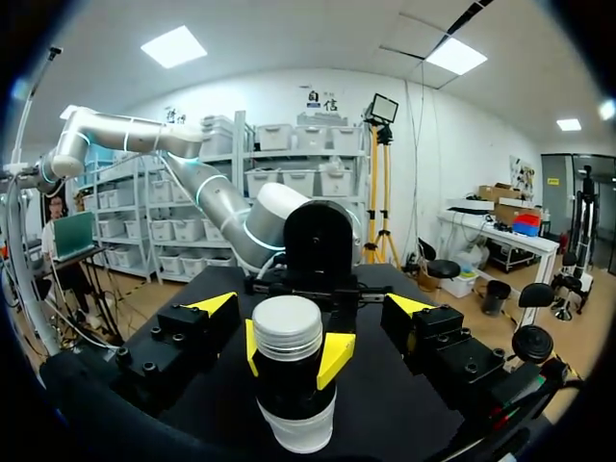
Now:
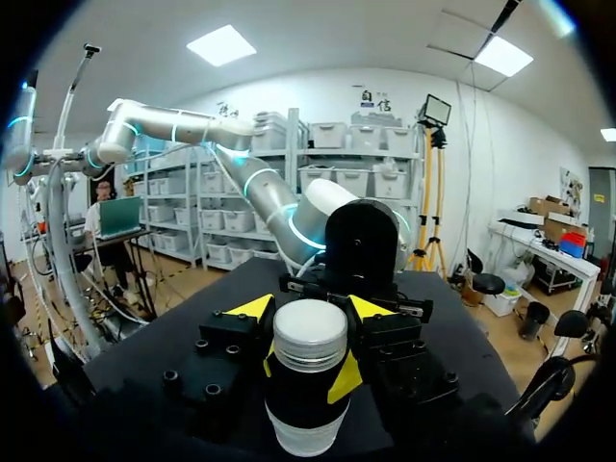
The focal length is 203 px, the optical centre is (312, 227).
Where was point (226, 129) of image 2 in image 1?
[177, 136]
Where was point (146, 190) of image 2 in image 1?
[96, 203]
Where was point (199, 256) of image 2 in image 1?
[153, 270]
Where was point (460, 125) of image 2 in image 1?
[407, 122]
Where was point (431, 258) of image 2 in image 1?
[383, 250]
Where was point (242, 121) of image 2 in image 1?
[191, 127]
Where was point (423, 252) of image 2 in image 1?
[374, 245]
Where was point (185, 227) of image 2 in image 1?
[136, 241]
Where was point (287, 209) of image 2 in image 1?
[240, 214]
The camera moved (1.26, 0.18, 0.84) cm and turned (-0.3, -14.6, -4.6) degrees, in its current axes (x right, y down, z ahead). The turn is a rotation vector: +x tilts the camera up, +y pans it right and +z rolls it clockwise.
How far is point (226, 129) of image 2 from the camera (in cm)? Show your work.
Same point in image 1: (177, 136)
Lens distortion: too large to triangulate
Depth ≈ 47.8 cm
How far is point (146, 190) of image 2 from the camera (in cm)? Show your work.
Same point in image 1: (96, 203)
Lens distortion: too large to triangulate
Depth ≈ 226.2 cm
